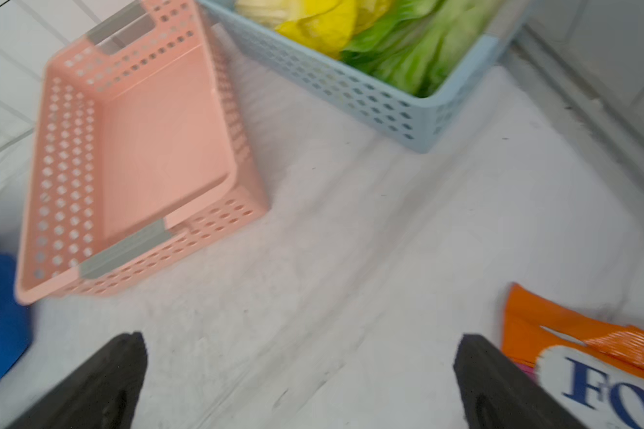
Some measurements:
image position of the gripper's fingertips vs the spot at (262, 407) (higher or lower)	higher
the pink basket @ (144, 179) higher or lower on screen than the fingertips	higher
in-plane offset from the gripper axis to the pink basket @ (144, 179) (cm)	left: 18.4 and down: 9.7
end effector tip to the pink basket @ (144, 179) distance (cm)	34.5
